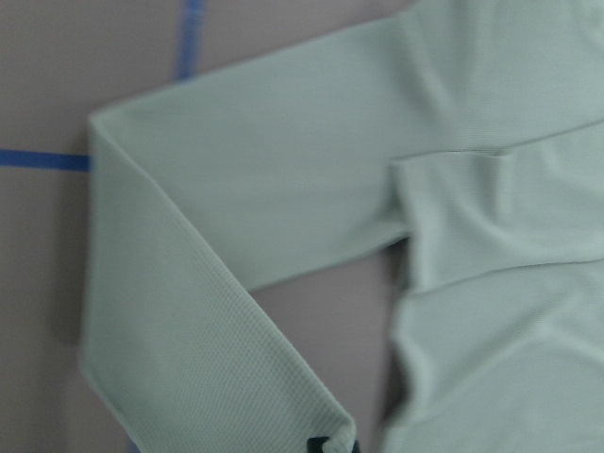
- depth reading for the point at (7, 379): 9.9 inches.
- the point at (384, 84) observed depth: 12.1 inches.
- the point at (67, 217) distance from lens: 9.9 inches.
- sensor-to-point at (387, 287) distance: 12.9 inches.
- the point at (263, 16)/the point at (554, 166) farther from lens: The point at (554, 166).
